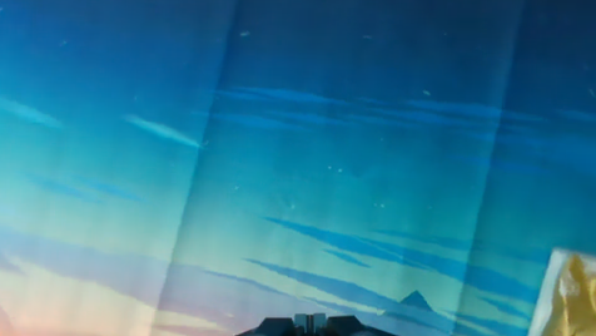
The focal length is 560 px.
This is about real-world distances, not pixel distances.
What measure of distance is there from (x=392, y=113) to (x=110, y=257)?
239mm

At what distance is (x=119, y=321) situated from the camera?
432mm

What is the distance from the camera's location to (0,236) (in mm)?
431

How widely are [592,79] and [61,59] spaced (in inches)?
15.86

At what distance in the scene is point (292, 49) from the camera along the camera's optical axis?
1.410 ft

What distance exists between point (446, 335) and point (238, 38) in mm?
276

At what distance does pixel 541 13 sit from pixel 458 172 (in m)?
0.138

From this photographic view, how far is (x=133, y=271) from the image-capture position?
431 millimetres

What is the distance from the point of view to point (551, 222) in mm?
431

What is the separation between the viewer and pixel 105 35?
0.429 meters

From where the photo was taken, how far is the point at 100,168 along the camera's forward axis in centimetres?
43.1

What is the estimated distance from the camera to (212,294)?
1.416ft

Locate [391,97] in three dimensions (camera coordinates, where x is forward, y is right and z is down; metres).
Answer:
(0.430, 0.071, -0.054)

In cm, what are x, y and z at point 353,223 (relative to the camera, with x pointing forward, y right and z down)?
(43.1, 4.3, 4.3)

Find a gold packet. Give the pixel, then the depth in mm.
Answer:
(587, 322), 393 mm
